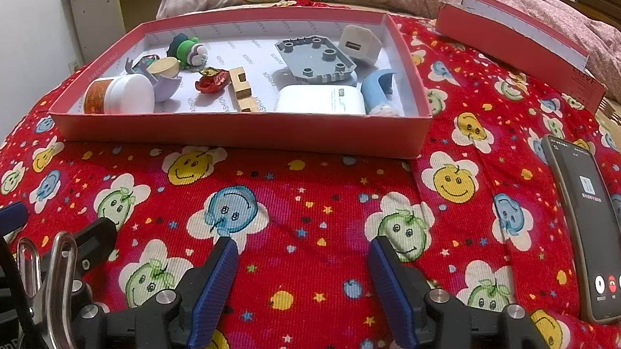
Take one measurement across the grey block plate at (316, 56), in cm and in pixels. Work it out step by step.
Real size ≈ 4.8 cm
Edges: (283, 61), (350, 58)
Size in the image = √((350 − 283)² + (61 − 58)²) = 67 px
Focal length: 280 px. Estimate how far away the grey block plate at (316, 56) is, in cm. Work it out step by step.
Depth = focal length × real size ÷ size in the image = 280 × 4.8 ÷ 67 = 20.1 cm
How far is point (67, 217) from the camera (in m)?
0.13
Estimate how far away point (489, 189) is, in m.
0.14
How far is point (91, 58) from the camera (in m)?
1.07
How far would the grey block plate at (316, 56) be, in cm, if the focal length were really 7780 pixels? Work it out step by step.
Depth = focal length × real size ÷ size in the image = 7780 × 4.8 ÷ 67 = 557.4 cm
